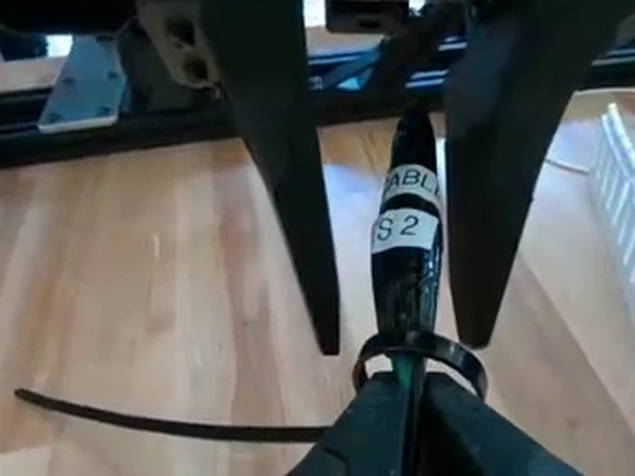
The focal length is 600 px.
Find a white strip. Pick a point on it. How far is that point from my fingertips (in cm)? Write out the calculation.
Where the fingertips would meet: pixel (410, 400), depth ≈ 11.0 cm
White strip: pixel (406, 226), depth ≈ 11.9 cm
Ahead = object depth - fingertip depth = 11.9 - 11.0 = 0.9 cm
Right of the fingertips ≈ 0.0 cm
Down from the fingertips ≈ -3.3 cm
Straight-line distance = √(ahead² + right² + down²) = √(0.9² + 0.0² + (-3.3)²) = 3.4 cm
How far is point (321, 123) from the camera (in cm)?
40.2
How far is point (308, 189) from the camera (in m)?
0.122
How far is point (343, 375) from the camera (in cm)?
25.5
